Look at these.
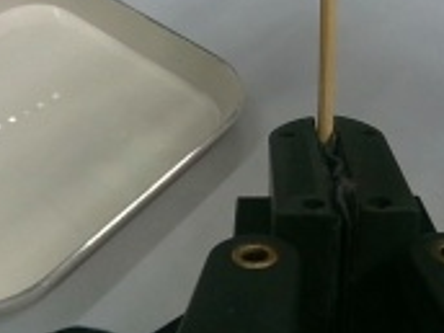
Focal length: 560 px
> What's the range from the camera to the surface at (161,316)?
I'd estimate 196 mm.
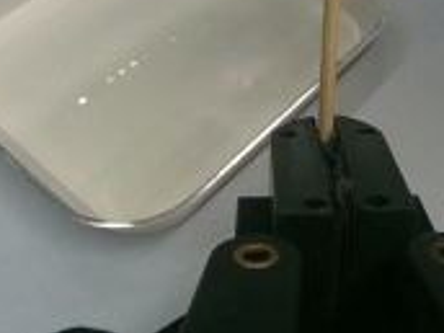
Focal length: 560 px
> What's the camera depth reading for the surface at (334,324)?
It's 80 mm away.
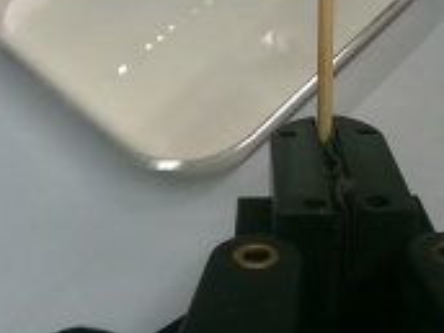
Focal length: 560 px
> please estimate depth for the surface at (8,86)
It's 225 mm away.
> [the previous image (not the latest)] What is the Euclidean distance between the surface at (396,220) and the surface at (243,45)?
They're about 168 mm apart.
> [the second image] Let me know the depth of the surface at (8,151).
Close to 200 mm.
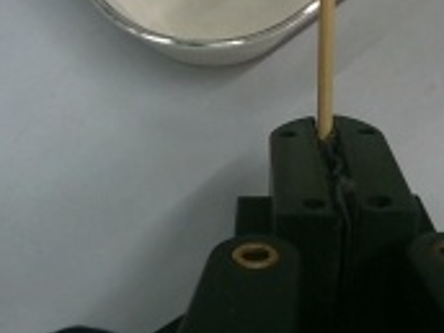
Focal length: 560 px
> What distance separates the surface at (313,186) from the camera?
Looks like 82 mm.
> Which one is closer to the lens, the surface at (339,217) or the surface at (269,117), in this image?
I'd say the surface at (339,217).
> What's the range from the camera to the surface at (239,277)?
Looks like 67 mm.
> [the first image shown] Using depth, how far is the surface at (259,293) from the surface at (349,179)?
That's roughly 27 mm.
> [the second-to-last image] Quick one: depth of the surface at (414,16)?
Approximately 209 mm.
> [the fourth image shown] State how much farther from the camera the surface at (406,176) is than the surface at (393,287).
Roughly 51 mm.
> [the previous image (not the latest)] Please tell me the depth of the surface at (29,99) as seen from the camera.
Looks like 220 mm.
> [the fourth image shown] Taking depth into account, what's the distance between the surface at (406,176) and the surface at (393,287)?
56 mm or so.
